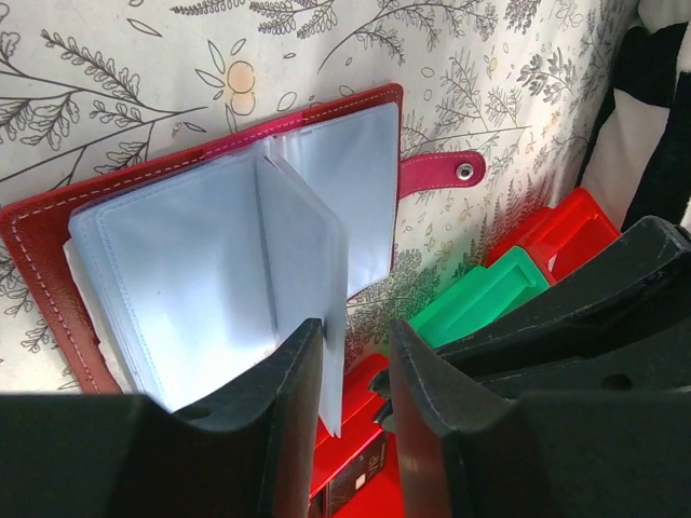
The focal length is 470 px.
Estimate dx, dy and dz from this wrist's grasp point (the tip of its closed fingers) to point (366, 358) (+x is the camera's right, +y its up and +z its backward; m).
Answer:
(0.010, -0.043, -0.146)

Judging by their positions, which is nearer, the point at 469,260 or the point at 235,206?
the point at 235,206

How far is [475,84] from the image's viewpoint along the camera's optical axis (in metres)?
0.258

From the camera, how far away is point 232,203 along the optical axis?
0.162 metres

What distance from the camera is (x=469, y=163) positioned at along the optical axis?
25.0 centimetres

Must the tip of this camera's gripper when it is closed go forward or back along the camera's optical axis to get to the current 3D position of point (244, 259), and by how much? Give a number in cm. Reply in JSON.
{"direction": "forward", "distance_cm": 2.7}

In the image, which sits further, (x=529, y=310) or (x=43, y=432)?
(x=529, y=310)

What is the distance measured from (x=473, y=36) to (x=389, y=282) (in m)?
0.141

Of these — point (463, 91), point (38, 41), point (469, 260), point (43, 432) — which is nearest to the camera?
point (43, 432)

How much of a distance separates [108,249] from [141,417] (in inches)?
4.36

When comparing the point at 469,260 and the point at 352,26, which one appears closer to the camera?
the point at 352,26

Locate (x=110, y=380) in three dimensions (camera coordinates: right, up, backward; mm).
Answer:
(-85, -44, -170)

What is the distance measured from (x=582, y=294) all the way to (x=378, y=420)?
0.292ft

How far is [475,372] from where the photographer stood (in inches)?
6.75

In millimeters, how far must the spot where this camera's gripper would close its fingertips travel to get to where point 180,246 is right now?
63

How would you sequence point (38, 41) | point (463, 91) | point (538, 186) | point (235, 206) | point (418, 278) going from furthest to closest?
point (538, 186) → point (418, 278) → point (463, 91) → point (235, 206) → point (38, 41)

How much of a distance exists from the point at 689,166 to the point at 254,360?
0.374 m

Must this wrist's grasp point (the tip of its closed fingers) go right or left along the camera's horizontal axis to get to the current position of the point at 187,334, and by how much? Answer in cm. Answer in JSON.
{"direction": "left", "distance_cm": 6.1}

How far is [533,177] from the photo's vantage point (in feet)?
1.258

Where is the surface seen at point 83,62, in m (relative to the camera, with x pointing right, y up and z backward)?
(-0.066, 0.050, -0.119)

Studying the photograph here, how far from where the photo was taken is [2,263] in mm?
125

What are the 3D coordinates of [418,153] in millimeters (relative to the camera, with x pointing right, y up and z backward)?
(39, 56, -245)

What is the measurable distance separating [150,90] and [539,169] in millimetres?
335

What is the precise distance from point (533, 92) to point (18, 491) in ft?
1.144

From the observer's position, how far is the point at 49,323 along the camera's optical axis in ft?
0.455

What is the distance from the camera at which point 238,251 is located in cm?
17.3

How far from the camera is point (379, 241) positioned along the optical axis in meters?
0.236
